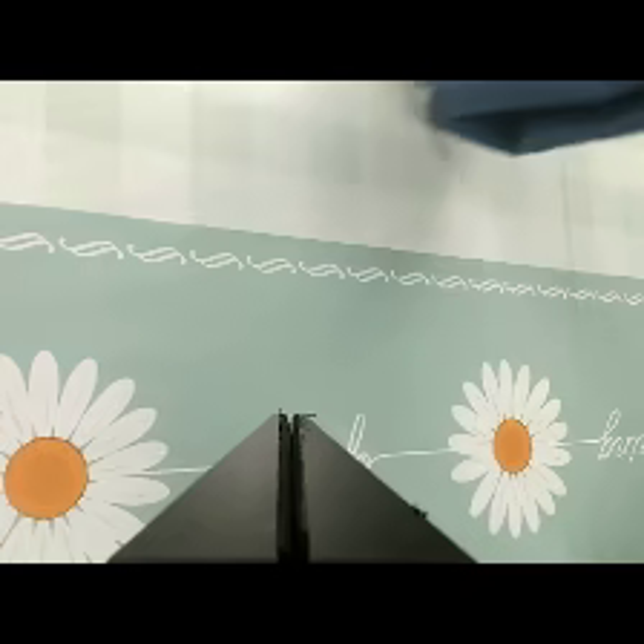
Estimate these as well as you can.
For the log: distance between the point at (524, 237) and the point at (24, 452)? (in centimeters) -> 38.3
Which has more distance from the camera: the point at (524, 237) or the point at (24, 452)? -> point at (524, 237)
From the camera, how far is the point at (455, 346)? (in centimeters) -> 47.3
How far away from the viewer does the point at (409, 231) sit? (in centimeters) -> 46.6
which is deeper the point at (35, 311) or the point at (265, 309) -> point at (265, 309)
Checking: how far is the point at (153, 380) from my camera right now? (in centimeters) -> 35.9
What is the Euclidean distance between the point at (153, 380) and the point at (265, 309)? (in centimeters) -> 8.0
